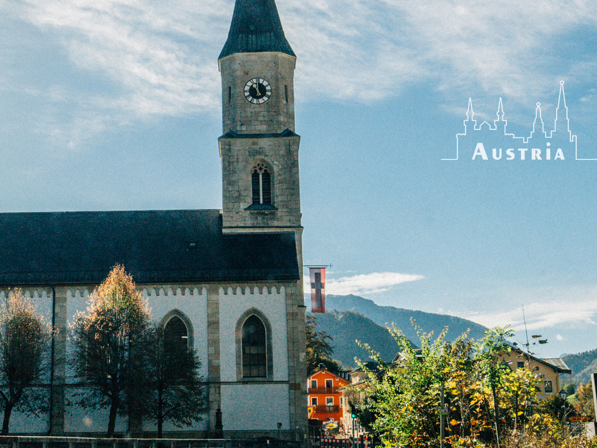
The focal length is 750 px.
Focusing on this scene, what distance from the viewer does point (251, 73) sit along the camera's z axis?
4831cm

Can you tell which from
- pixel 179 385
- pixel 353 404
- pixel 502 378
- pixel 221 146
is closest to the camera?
pixel 502 378

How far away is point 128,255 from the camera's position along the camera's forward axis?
45.8 metres

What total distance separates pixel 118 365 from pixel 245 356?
8.07 metres

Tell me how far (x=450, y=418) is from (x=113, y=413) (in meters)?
28.3

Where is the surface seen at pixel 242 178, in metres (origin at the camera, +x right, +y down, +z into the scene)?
(-3.58, -2.90, 47.11)

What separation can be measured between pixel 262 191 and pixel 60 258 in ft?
43.8

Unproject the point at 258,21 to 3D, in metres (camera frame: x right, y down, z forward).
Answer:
(-2.68, -13.52, 49.38)

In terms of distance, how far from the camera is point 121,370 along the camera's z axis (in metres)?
38.4

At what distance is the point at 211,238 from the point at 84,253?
808cm

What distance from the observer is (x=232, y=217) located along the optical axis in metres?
46.8

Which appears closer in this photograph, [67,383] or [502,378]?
[502,378]

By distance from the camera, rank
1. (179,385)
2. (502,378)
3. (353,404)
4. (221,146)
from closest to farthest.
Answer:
(502,378)
(353,404)
(179,385)
(221,146)

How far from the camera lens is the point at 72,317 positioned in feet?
142

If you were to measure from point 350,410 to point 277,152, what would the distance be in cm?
2098

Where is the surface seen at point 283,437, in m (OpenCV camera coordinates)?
(-0.93, 11.75, 42.10)

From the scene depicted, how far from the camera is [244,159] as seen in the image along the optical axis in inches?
1858

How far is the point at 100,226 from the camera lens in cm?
4809

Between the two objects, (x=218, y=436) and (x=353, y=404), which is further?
(x=218, y=436)

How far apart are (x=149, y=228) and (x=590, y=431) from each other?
1591 inches

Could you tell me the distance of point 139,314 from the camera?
39.2 metres

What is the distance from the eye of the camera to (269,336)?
143ft

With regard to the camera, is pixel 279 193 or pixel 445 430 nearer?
pixel 445 430
